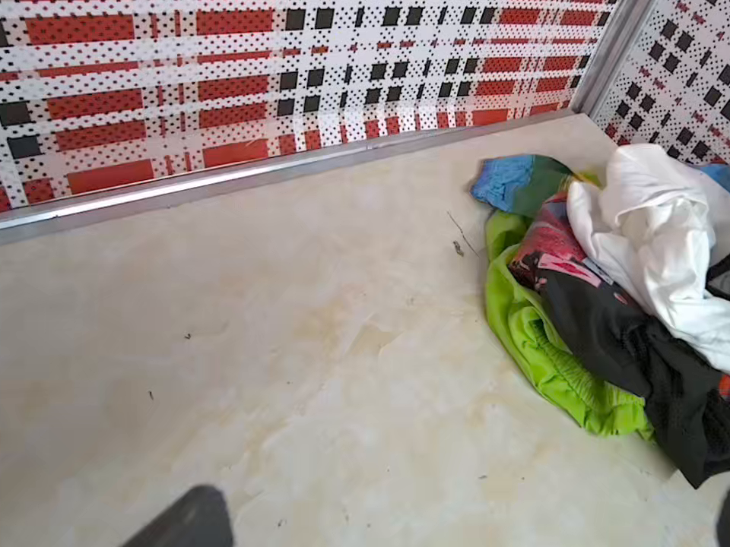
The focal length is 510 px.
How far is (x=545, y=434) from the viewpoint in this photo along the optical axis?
43.1cm

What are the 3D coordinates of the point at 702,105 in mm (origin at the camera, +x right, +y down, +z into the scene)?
(483, -224, 636)

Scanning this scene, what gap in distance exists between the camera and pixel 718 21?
58.3 cm

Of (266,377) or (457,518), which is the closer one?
(457,518)

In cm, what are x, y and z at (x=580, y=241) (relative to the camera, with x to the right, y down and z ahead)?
(19.7, -2.7, 43.5)

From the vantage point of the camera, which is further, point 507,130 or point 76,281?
point 507,130

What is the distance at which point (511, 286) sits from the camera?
47.0 centimetres

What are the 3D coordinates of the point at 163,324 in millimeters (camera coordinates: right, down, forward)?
(-150, 34, 445)

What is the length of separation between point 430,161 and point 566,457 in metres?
0.350

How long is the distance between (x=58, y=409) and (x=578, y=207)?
422mm

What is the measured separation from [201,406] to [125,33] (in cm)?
28.3

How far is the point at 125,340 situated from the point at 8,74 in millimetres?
206

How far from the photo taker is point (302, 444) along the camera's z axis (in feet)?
1.323

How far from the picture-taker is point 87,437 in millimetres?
392

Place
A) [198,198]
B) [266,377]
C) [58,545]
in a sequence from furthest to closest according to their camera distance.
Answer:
[198,198] > [266,377] > [58,545]

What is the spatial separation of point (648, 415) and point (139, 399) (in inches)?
15.81

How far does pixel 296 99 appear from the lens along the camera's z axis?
0.575 m

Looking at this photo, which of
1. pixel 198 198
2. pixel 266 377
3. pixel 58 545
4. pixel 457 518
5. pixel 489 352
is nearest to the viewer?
pixel 58 545

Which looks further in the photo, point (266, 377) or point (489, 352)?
point (489, 352)

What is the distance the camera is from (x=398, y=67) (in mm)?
605

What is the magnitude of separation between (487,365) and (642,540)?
0.179 metres

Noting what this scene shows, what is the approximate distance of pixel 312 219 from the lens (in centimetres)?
53.2

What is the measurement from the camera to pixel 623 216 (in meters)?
0.426
